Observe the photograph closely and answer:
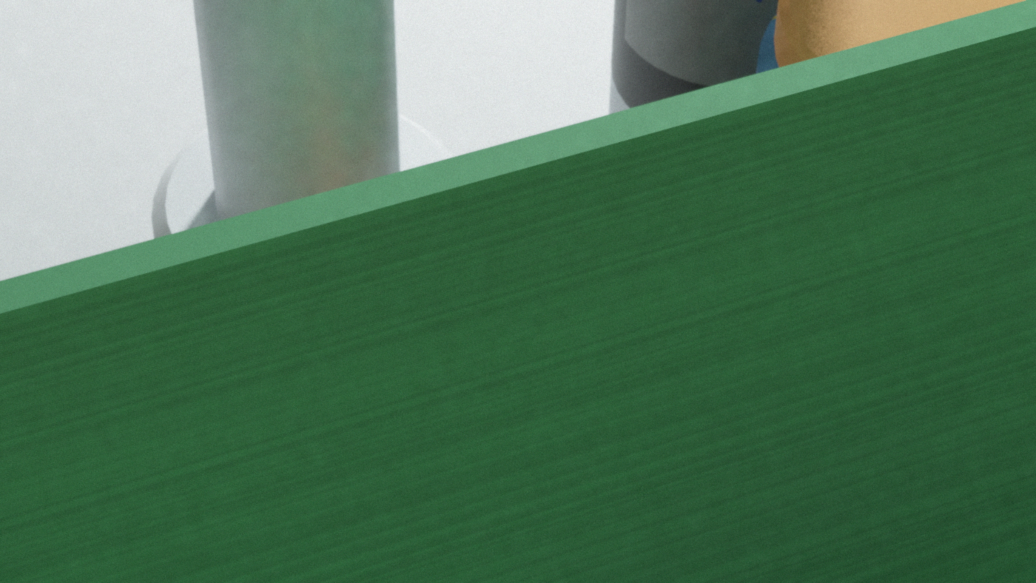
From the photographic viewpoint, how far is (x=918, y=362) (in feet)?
1.494

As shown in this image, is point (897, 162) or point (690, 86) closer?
point (897, 162)

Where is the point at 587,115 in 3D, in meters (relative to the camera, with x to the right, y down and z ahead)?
(0.020, -0.050, 0.699)

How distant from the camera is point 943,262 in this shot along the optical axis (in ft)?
1.428

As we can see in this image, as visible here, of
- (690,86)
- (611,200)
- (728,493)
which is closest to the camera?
(611,200)

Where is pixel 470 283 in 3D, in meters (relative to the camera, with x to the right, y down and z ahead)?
(-0.008, -0.001, 0.390)

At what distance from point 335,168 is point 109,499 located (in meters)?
0.207

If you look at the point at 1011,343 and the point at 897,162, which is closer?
the point at 897,162

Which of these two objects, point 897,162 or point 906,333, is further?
point 906,333

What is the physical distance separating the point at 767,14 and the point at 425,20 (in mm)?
153

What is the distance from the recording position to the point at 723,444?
0.450 metres

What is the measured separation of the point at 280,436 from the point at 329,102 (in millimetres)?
187

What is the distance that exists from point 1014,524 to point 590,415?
0.420ft

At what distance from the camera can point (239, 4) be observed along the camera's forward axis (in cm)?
55.1

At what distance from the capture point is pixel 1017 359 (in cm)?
46.8

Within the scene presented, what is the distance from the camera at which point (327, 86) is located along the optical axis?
0.569 metres

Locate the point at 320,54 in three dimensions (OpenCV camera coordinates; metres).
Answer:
(-0.045, -0.054, 0.561)

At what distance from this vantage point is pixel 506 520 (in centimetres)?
44.0

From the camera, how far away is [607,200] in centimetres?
38.8

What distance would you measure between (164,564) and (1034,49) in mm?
168

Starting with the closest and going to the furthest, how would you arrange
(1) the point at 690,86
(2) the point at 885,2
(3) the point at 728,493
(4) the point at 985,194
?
(4) the point at 985,194 < (3) the point at 728,493 < (2) the point at 885,2 < (1) the point at 690,86

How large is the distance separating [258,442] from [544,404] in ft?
0.170

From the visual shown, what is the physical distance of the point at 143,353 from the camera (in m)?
0.372
